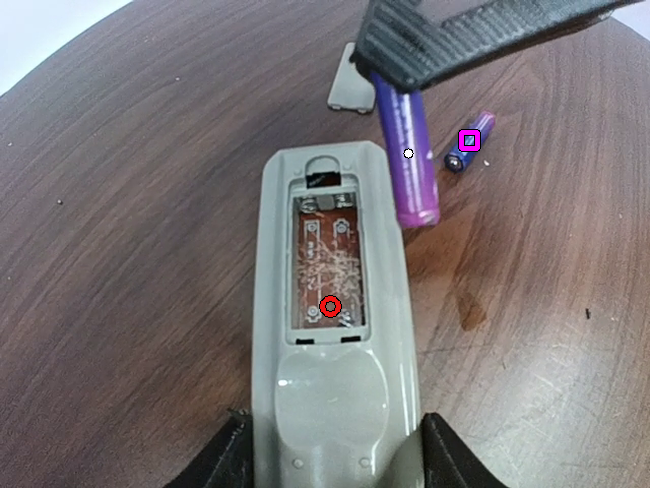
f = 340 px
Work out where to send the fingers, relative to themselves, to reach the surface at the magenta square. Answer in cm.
6.1cm right, 7.5cm up, 9.0cm forward
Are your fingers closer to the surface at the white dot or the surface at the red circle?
The surface at the red circle
